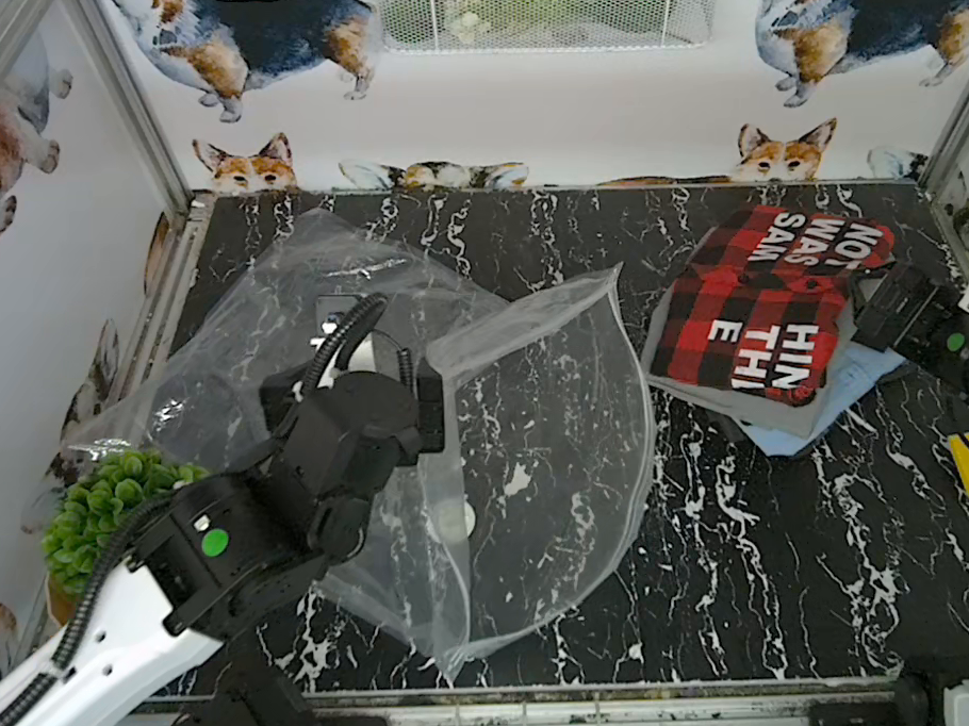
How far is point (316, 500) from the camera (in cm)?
47.6
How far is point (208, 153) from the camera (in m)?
1.214
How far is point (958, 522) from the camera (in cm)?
90.4
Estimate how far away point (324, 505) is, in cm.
47.9
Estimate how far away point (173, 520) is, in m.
0.467
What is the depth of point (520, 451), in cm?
96.1
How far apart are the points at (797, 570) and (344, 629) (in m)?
0.491
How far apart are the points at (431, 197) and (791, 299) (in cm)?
59.1
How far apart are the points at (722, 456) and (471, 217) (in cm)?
51.2
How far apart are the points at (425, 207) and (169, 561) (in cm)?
81.3
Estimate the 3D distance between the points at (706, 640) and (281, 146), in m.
0.884
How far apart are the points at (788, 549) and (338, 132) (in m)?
0.829
